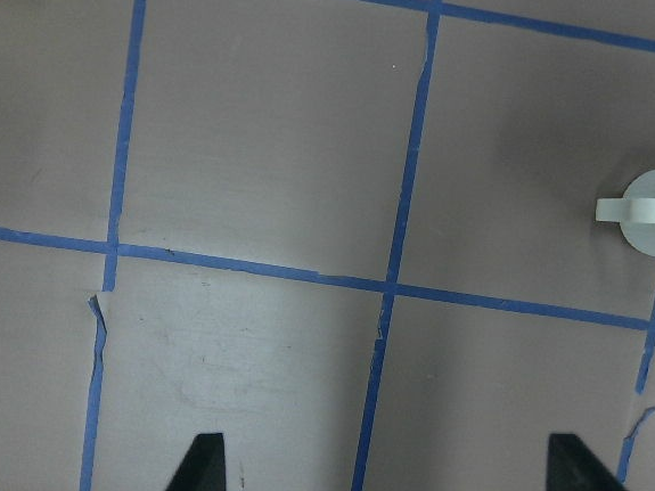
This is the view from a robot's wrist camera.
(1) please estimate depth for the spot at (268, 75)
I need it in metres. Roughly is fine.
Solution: 0.45 metres.
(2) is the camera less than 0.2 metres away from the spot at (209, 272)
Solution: No.
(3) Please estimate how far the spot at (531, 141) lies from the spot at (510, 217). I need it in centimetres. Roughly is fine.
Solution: 7 centimetres.
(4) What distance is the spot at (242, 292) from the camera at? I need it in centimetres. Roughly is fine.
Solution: 46 centimetres.
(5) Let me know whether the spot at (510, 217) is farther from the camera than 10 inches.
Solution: Yes.
